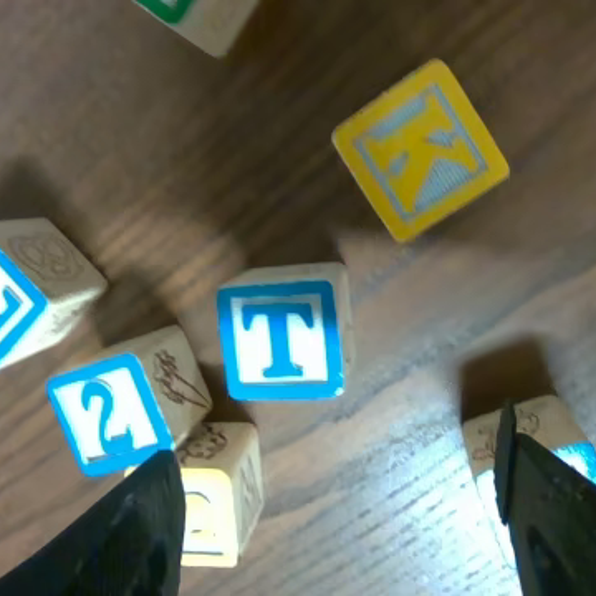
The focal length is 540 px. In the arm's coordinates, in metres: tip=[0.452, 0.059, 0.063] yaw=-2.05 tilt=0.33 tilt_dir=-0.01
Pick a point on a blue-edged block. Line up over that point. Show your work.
Blue-edged block: pixel (287, 338)
Spot straight below the gripper: (367, 377)
Offset right in the image ≈ -0.016 m
Offset up in the image ≈ 0.019 m
Image right, in the arm's axes = (cos(yaw), sin(yaw)) = (cos(-2.05), sin(-2.05)) = (-0.461, -0.887)
Image up, in the arm's axes = (-sin(yaw), cos(yaw)) = (0.887, -0.461)
Move = offset right × image right + offset up × image up = -0.016 × (-0.461, -0.887) + 0.019 × (0.887, -0.461) = (0.024, 0.005) m
New position = tip + move = (0.452, 0.059) + (0.024, 0.005) = (0.476, 0.064) m
Distance to move = √(0.024² + 0.005²) = 0.025 m
Lined up already (within 0.02 m)? 0.025 ≥ 0.02, so no
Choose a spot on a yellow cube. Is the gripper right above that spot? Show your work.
Yellow cube: pixel (414, 143)
Spot straight below the gripper: (367, 377)
Offset right in the image ≈ 0.014 m
Offset up in the image ≈ 0.065 m
Image right, in the arm's axes = (cos(yaw), sin(yaw)) = (cos(-2.05), sin(-2.05)) = (-0.461, -0.887)
Image up, in the arm's axes = (-sin(yaw), cos(yaw)) = (0.887, -0.461)
Move = offset right × image right + offset up × image up = 0.014 × (-0.461, -0.887) + 0.065 × (0.887, -0.461) = (0.051, -0.042) m
New position = tip + move = (0.452, 0.059) + (0.051, -0.042) = (0.503, 0.017) m
Distance to move = √(0.051² + (-0.042)²) = 0.066 m
Lined up (within 0.02 m)? 0.066 ≥ 0.02, so no
